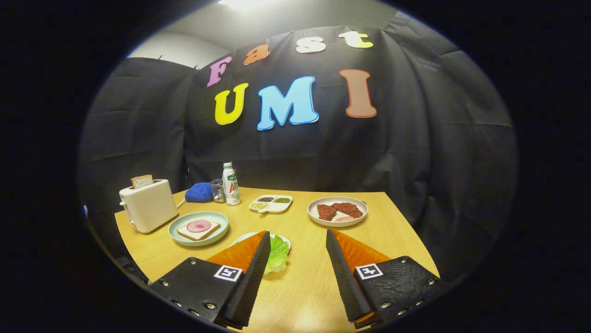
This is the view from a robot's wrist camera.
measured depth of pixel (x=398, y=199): 0.548 m
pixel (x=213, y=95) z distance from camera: 0.794 m
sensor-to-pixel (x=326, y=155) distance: 0.625 m
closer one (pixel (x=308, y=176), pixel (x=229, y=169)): Pixel (x=229, y=169)
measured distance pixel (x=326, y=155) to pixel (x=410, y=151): 0.377 m
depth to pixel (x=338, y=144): 0.604 m
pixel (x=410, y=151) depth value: 0.512 m
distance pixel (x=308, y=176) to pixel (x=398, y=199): 0.420 m
